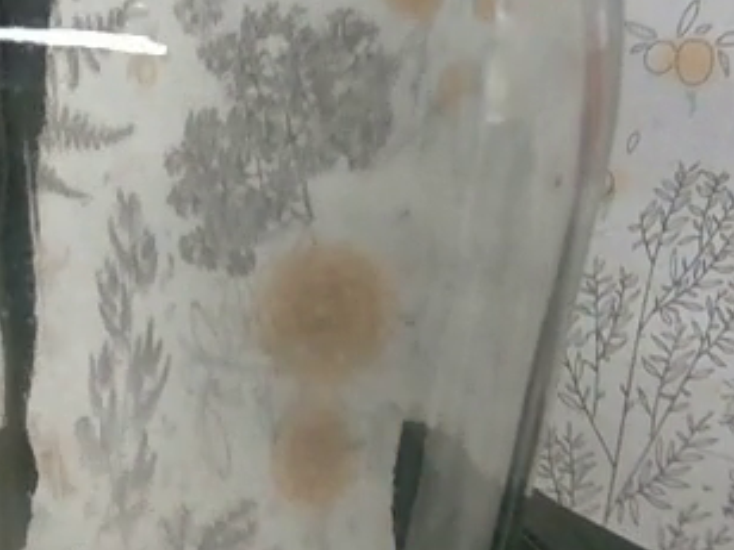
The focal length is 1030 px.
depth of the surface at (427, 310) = 314 mm
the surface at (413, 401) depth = 315 mm
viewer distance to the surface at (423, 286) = 313 mm
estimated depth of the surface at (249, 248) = 303 mm
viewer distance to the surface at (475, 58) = 311 mm
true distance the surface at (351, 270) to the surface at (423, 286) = 22 mm
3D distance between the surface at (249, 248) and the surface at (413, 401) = 68 mm
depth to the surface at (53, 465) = 300 mm
